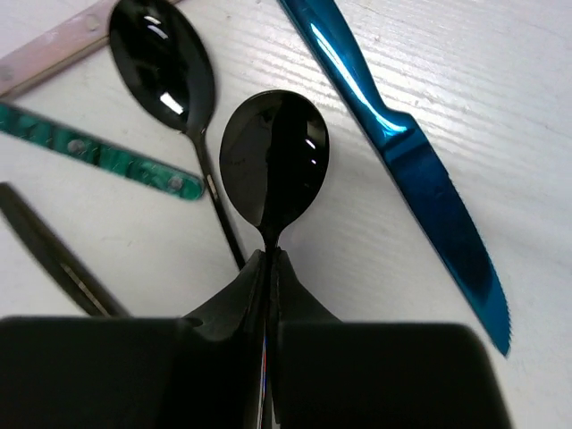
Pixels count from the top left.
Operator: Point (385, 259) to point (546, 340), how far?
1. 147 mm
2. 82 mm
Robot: 2.
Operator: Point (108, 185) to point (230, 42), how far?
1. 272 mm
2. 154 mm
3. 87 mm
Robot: 3.
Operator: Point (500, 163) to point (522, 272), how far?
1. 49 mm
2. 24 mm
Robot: 1.
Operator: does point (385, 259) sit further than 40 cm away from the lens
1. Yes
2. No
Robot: 2.
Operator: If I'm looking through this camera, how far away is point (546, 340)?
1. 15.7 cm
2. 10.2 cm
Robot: 1.
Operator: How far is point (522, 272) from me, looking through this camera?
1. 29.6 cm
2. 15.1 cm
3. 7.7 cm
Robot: 2.
